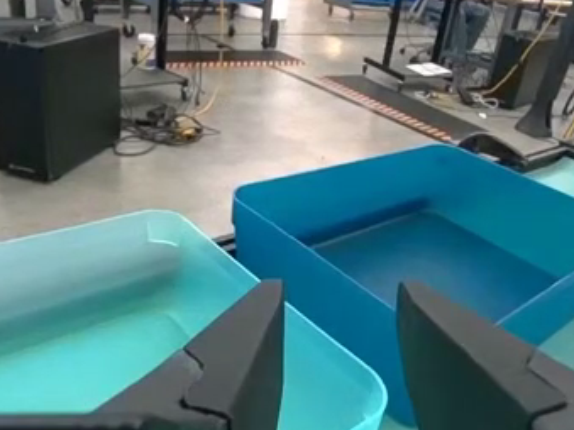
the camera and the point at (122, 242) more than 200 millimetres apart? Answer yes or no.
Yes.
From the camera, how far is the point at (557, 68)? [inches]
138.7 inches.
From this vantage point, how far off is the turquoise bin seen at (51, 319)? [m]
0.326 metres.
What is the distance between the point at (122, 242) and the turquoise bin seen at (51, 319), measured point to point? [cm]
6.0 centimetres.
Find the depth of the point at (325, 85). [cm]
423.7 centimetres.
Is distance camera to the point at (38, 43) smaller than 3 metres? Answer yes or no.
Yes.
